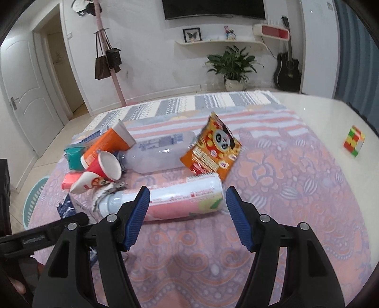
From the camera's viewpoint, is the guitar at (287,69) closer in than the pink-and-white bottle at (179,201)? No
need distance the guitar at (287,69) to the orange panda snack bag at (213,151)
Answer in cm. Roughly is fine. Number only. 185
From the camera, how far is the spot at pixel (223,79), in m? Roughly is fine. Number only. 1.51
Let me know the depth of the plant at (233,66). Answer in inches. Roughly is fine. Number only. 45
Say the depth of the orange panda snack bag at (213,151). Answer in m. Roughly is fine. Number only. 0.23
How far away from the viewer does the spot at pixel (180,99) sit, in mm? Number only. 488
